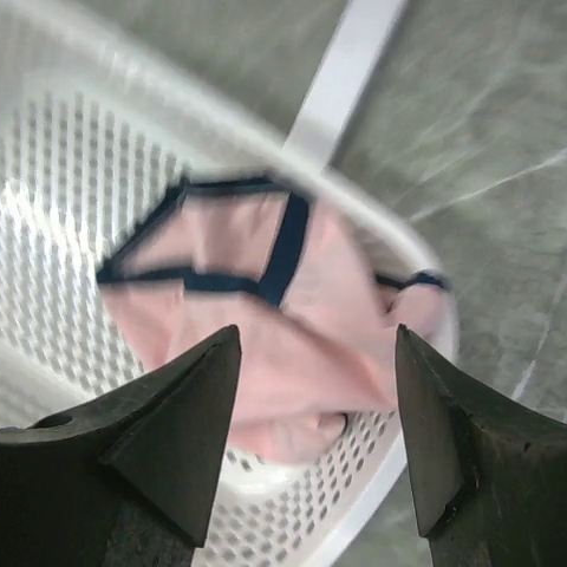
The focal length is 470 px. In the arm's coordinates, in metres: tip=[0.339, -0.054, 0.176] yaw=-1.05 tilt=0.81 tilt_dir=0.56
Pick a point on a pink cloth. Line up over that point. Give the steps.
Pink cloth: pixel (318, 351)
Spot straight below the gripper: (329, 306)
Gap right in the image ≈ -0.006 m
Gap up in the image ≈ -0.024 m
Image right, in the arm's axes = (cos(yaw), sin(yaw)) = (cos(-1.05), sin(-1.05)) = (0.498, -0.867)
Image up, in the arm's axes = (-sin(yaw), cos(yaw)) = (0.867, 0.498)
Move = gap right × image right + gap up × image up = -0.006 × (0.498, -0.867) + (-0.024) × (0.867, 0.498) = (-0.024, -0.007) m
New position = tip + move = (0.339, -0.054) + (-0.024, -0.007) = (0.315, -0.061) m
Length of the move = √((-0.024)² + (-0.007)²) = 0.025 m
Lined up already (within 0.02 m)? 0.025 ≥ 0.02, so no
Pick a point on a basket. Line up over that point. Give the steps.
Basket: pixel (71, 124)
Spot straight below the gripper: (329, 306)
Gap right in the image ≈ -0.180 m
Gap up in the image ≈ 0.114 m
Image right, in the arm's axes = (cos(yaw), sin(yaw)) = (cos(-1.05), sin(-1.05)) = (0.498, -0.867)
Image up, in the arm's axes = (-sin(yaw), cos(yaw)) = (0.867, 0.498)
Move = gap right × image right + gap up × image up = -0.180 × (0.498, -0.867) + 0.114 × (0.867, 0.498) = (0.009, 0.213) m
New position = tip + move = (0.339, -0.054) + (0.009, 0.213) = (0.348, 0.159) m
Length of the move = √(0.009² + 0.213²) = 0.213 m
Lined up already (within 0.02 m)? 0.213 ≥ 0.02, so no
